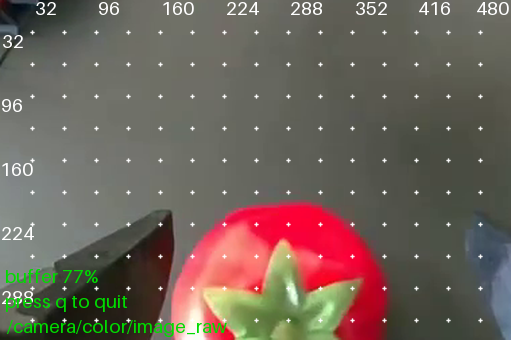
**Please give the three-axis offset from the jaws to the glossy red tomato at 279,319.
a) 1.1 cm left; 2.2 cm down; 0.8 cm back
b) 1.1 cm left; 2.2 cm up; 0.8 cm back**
a)

